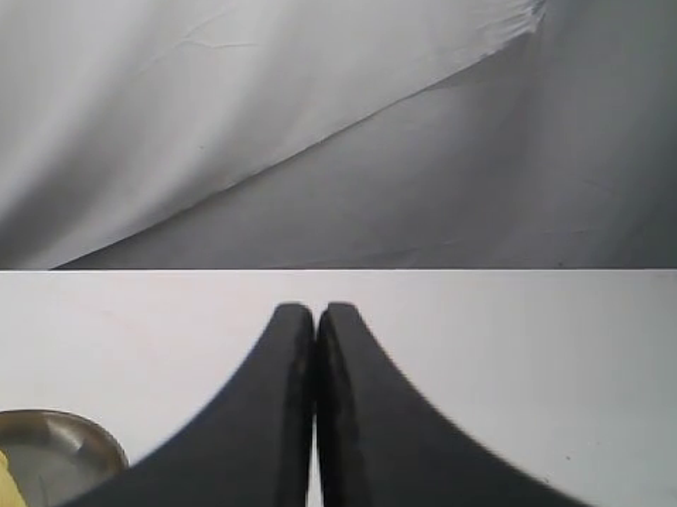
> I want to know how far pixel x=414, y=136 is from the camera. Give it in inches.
39.2in
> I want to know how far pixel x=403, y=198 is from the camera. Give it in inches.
41.1in
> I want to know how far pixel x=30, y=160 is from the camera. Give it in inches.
42.8in
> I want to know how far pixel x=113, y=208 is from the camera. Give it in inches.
44.1in
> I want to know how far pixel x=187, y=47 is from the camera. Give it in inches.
38.5in
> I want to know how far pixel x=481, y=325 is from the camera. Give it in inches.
26.4in
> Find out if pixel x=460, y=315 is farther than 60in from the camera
no
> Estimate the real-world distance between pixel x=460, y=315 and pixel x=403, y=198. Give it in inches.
15.1in
